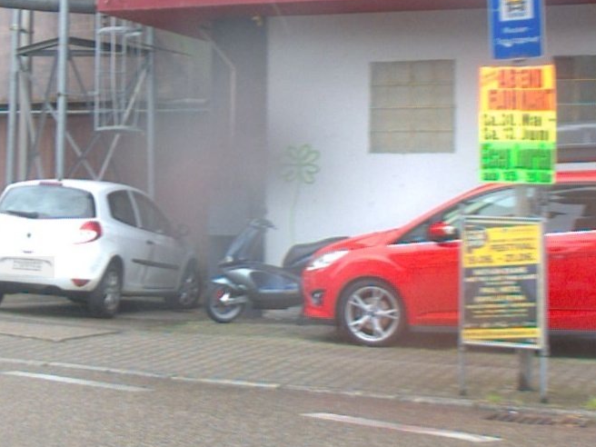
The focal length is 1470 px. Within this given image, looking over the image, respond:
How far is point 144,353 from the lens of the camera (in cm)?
1317

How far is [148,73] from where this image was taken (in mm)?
24204

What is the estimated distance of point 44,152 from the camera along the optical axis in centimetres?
2611

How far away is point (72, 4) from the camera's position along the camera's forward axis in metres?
23.1

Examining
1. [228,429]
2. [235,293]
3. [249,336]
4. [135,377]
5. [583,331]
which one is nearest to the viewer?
[228,429]

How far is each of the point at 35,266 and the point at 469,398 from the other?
6.71 m

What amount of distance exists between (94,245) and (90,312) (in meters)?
0.76

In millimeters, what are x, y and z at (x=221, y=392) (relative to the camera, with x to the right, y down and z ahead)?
(-558, 1163, 10713)

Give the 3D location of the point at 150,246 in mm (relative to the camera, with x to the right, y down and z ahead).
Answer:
(-1772, 263, 17513)

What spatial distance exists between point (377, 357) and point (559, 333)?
188cm

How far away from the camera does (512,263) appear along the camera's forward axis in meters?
11.1

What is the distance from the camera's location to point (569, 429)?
926cm

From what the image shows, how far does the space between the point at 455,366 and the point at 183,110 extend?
13484 mm

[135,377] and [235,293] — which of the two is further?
[235,293]

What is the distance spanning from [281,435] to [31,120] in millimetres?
17197

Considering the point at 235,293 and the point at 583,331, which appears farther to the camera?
the point at 235,293

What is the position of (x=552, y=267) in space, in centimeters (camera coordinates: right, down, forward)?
(231, 37, 1368)

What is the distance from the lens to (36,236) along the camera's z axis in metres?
16.3

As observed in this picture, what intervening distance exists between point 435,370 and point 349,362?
792mm

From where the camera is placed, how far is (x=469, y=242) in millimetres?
11262

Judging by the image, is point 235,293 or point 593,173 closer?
point 593,173

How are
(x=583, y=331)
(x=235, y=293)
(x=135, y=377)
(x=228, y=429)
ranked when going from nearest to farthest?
(x=228, y=429), (x=135, y=377), (x=583, y=331), (x=235, y=293)

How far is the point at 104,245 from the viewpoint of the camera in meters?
16.4
